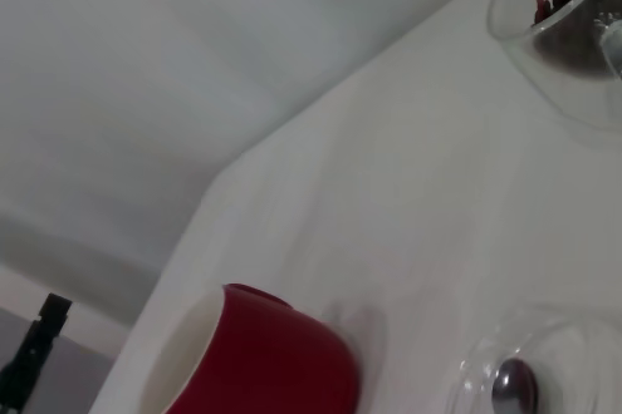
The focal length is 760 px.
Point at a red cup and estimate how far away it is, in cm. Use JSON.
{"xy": [246, 365], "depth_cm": 33.8}
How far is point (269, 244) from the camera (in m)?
0.665
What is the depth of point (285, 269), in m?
0.590
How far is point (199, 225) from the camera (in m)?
0.958
